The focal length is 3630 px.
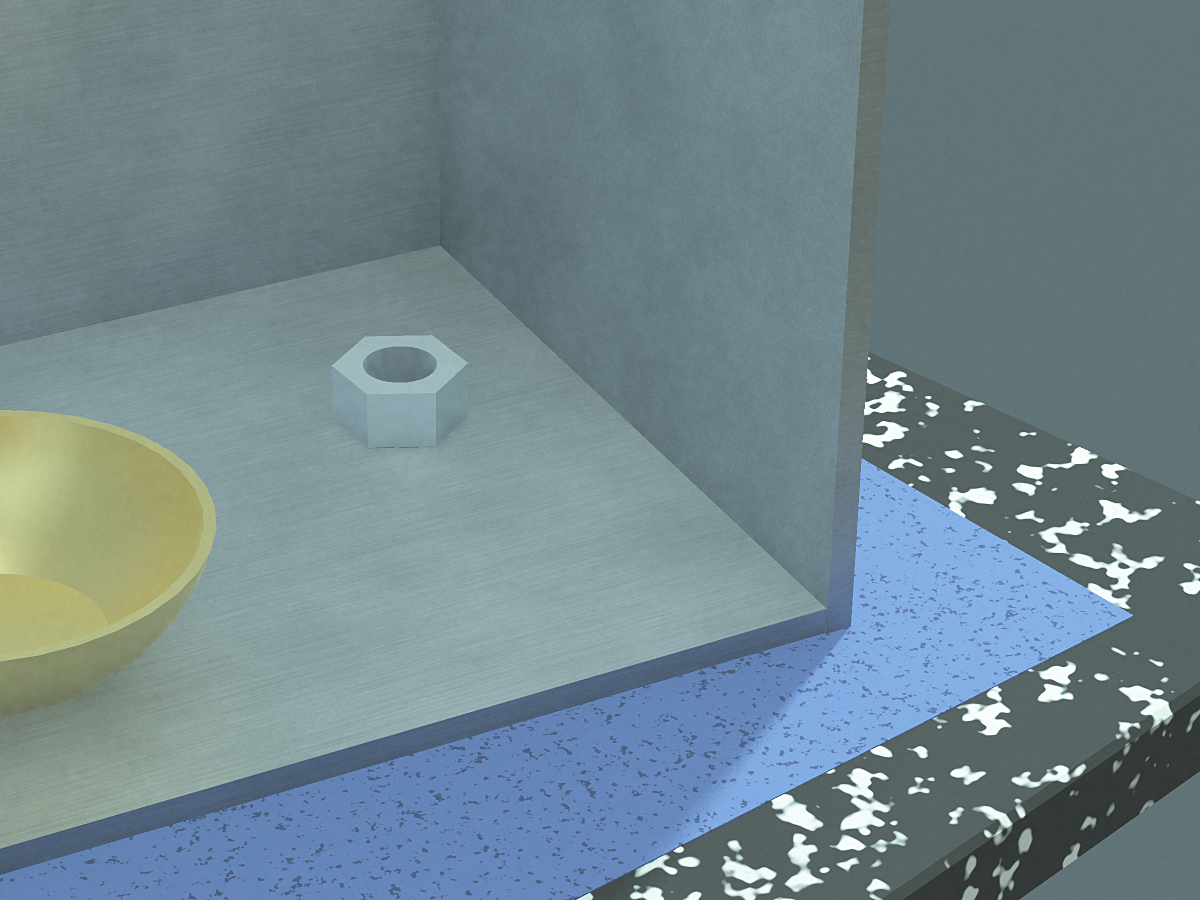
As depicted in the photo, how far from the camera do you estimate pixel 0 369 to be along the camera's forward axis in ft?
3.328

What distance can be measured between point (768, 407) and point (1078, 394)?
200.8 cm

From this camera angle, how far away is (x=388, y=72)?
104.6 centimetres

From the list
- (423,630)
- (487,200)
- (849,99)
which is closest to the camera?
(849,99)

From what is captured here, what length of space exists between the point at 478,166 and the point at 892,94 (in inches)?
93.07

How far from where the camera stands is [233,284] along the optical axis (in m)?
1.054

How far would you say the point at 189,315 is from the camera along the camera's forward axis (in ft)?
3.423

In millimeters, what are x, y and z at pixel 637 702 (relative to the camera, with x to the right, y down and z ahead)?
(9, 62, 892)

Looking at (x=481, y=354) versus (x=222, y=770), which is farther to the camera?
(x=481, y=354)

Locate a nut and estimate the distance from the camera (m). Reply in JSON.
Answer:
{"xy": [400, 391], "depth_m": 0.973}

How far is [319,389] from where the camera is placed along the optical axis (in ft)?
3.307

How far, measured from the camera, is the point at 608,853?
0.840 m

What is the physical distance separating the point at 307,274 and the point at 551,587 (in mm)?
182

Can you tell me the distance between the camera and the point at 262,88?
1028mm

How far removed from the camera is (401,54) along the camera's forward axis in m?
1.045

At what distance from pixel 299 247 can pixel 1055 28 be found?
99.70 inches

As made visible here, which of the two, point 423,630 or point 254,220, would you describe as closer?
point 423,630

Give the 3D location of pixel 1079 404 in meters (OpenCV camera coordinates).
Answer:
(0.381, -0.036, 2.884)
